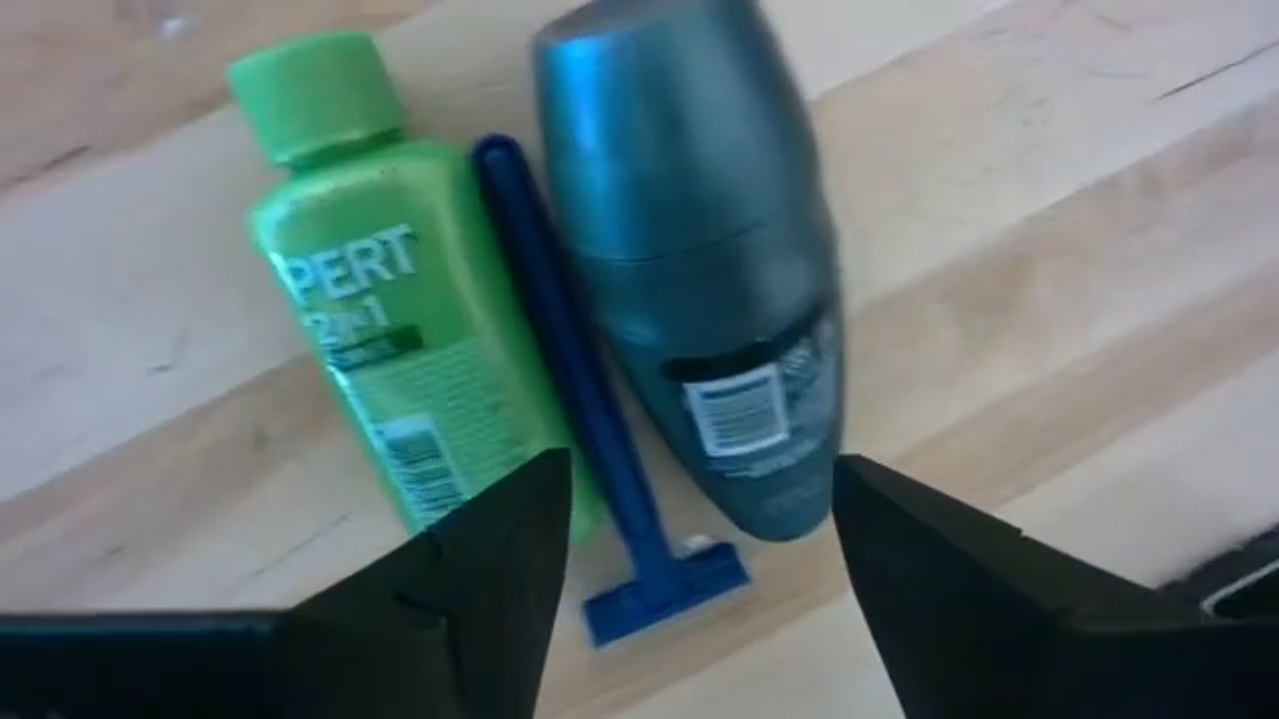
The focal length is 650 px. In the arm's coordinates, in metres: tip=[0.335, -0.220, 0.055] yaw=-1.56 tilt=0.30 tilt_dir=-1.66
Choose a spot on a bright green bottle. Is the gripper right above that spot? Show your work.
Bright green bottle: pixel (370, 230)
Where the gripper would land: (680, 445)
Offset right in the image ≈ -0.049 m
Offset up in the image ≈ 0.042 m
Image right, in the arm's axes = (cos(yaw), sin(yaw)) = (cos(-1.56), sin(-1.56)) = (0.011, -1.000)
Image up, in the arm's axes = (-sin(yaw), cos(yaw)) = (1.000, 0.011)
Move = offset right × image right + offset up × image up = -0.049 × (0.011, -1.000) + 0.042 × (1.000, 0.011) = (0.041, 0.049) m
Target = tip + move = (0.335, -0.220) + (0.041, 0.049) = (0.376, -0.171) m
Length of the move = √(0.041² + 0.049²) = 0.064 m
Lined up (within 0.02 m)? 0.064 ≥ 0.02, so no
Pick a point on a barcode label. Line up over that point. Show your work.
Barcode label: pixel (740, 402)
Where the gripper would land: (680, 445)
Offset right in the image ≈ 0.009 m
Offset up in the image ≈ 0.010 m
Image right, in the arm's axes = (cos(yaw), sin(yaw)) = (cos(-1.56), sin(-1.56)) = (0.011, -1.000)
Image up, in the arm's axes = (-sin(yaw), cos(yaw)) = (1.000, 0.011)
Move = offset right × image right + offset up × image up = 0.009 × (0.011, -1.000) + 0.010 × (1.000, 0.011) = (0.010, -0.009) m
Target = tip + move = (0.335, -0.220) + (0.010, -0.009) = (0.345, -0.229) m
Length of the move = √(0.010² + (-0.009)²) = 0.013 m
Lined up before the move (within 0.02 m)? 0.013 < 0.02, so yes
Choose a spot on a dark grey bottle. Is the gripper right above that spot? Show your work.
Dark grey bottle: pixel (682, 146)
Where the gripper would land: (680, 445)
Offset right in the image ≈ -0.005 m
Offset up in the image ≈ 0.054 m
Image right, in the arm's axes = (cos(yaw), sin(yaw)) = (cos(-1.56), sin(-1.56)) = (0.011, -1.000)
Image up, in the arm's axes = (-sin(yaw), cos(yaw)) = (1.000, 0.011)
Move = offset right × image right + offset up × image up = -0.005 × (0.011, -1.000) + 0.054 × (1.000, 0.011) = (0.054, 0.006) m
Target = tip + move = (0.335, -0.220) + (0.054, 0.006) = (0.389, -0.214) m
Length of the move = √(0.054² + 0.006²) = 0.054 m
Lined up (within 0.02 m)? 0.054 ≥ 0.02, so no
